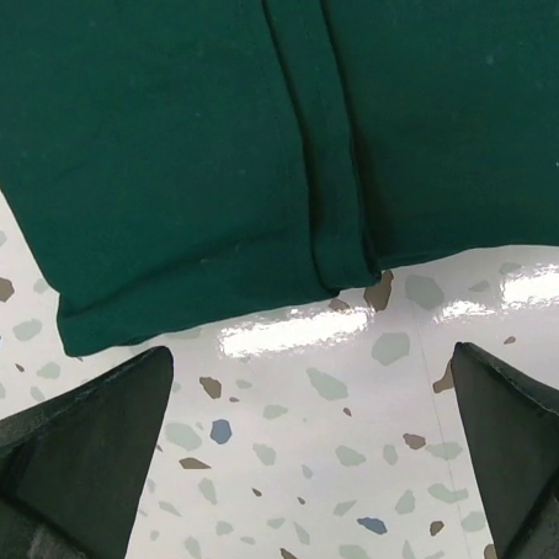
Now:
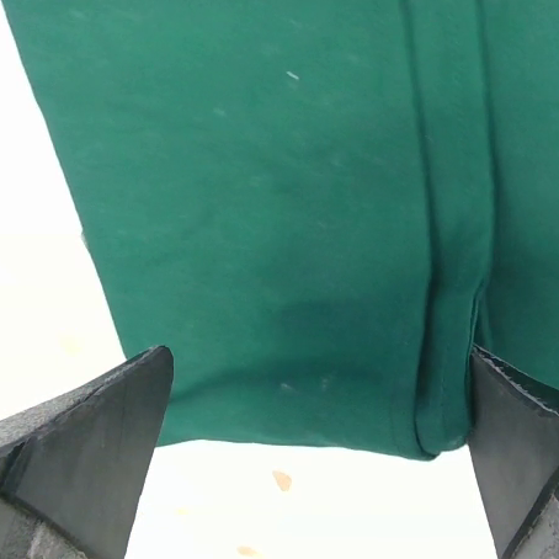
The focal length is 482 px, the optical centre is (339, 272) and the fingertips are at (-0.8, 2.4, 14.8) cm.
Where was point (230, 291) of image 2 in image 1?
[132, 191]
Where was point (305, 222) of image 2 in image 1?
[184, 114]
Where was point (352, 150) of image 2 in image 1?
[211, 40]
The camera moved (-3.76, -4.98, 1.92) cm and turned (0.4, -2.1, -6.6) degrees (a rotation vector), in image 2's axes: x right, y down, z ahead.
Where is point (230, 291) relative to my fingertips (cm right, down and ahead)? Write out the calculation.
Match in image 1: (132, 191)
Lens distortion: small
With the camera's turn undone = (132, 191) rotated by (-0.4, 2.1, 6.6) degrees = (163, 174)
Parallax in y = 174 - 291 = -117 px
Pixels from centre = 174 - 272 = -98 px
Depth = (focal length * move down - pixels from centre * move ahead) / parallax = (482 * (-4.98) - (-98) * 1.92) / (-117) = (-2400.36 - (-188.16)) / (-117) = -2212.2 / (-117) = 18.9 cm
Right of the camera = (x - centre x) * depth / focal length = (230 - 339) * 18.9 / 482 = -4.3 cm
Down from the camera = (y - centre y) * depth / focal length = (291 - 272) * 18.9 / 482 = 0.7 cm
From the fingertips = (right, down, depth) - fingertips = (-4.3, 0.7, 18.9) - (-0.8, 2.4, 14.8) = (-3.5, -1.7, 4.1) cm
Is that point where the fingertips would close? no
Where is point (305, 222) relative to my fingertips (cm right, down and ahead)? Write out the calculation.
Match in image 1: (184, 114)
Lens distortion: small
With the camera's turn undone = (184, 114) rotated by (-0.4, 2.1, 6.6) degrees = (222, 104)
Parallax in y = 104 - 222 = -118 px
Pixels from centre = 104 - 272 = -168 px
Depth = (focal length * move down - pixels from centre * move ahead) / parallax = (482 * (-4.98) - (-168) * 1.92) / (-118) = (-2400.36 - (-322.56)) / (-118) = -2077.8 / (-118) = 17.6 cm
Right of the camera = (x - centre x) * depth / focal length = (305 - 339) * 17.6 / 482 = -1.2 cm
Down from the camera = (y - centre y) * depth / focal length = (222 - 272) * 17.6 / 482 = -1.8 cm
From the fingertips = (right, down, depth) - fingertips = (-1.2, -1.8, 17.6) - (-0.8, 2.4, 14.8) = (-0.4, -4.2, 2.8) cm
Is that point where the fingertips would close? no
